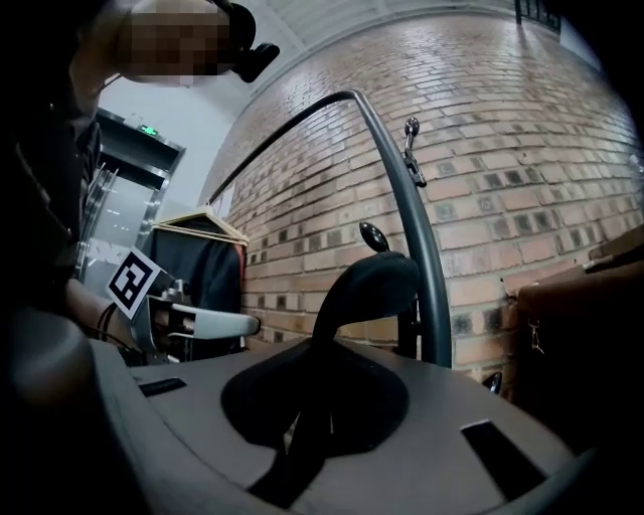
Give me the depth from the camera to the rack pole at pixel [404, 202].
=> approximately 13.1 cm
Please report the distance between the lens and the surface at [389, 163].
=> approximately 14.9 cm
